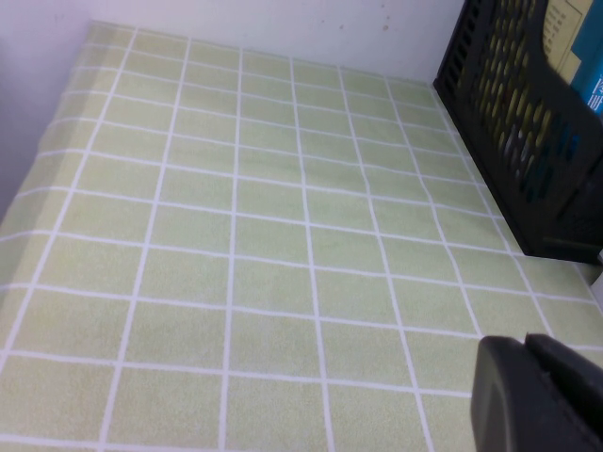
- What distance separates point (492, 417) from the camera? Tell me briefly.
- Point (492, 417) sits about 10.4cm away.
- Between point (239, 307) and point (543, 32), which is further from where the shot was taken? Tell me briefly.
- Point (543, 32), it's more distant.
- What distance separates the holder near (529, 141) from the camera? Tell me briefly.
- About 41.6cm.
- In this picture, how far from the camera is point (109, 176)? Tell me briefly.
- 35.4cm, roughly.
